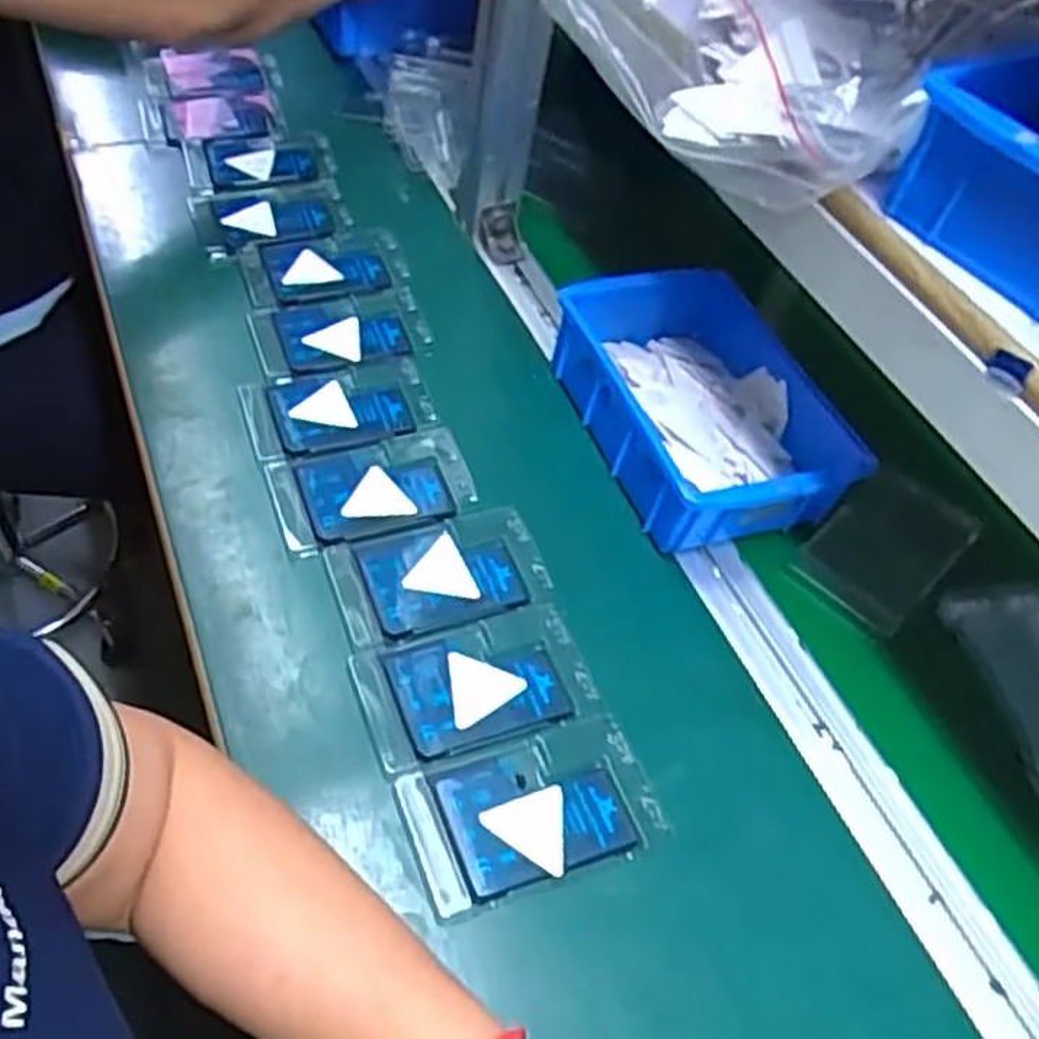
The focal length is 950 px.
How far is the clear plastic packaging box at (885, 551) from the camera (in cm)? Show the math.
Endpoints: (932, 490), (836, 604)
Physical span ~ 9.5 cm
Span in the image = sqrt((932 - 836)**2 + (604 - 490)**2) = 149 px
Depth = focal length * physical span / span in the image = 950 * 9.5 / 149 = 60.6 cm
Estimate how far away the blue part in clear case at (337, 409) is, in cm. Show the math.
Endpoints: (245, 425), (426, 390)
Physical span ~ 12.8 cm
Span in the image = sqrt((426 - 245)**2 + (425 - 390)**2) = 184 px
Depth = focal length * physical span / span in the image = 950 * 12.8 / 184 = 66.1 cm
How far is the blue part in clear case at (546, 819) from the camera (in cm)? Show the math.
Endpoints: (415, 853), (640, 773)
Physical span ~ 12.3 cm
Span in the image = sqrt((640 - 415)**2 + (853 - 773)**2) = 239 px
Depth = focal length * physical span / span in the image = 950 * 12.3 / 239 = 48.9 cm
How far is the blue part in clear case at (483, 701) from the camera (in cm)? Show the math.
Endpoints: (364, 717), (578, 652)
Physical span ~ 12.6 cm
Span in the image = sqrt((578 - 364)**2 + (717 - 652)**2) = 224 px
Depth = focal length * physical span / span in the image = 950 * 12.6 / 224 = 53.4 cm
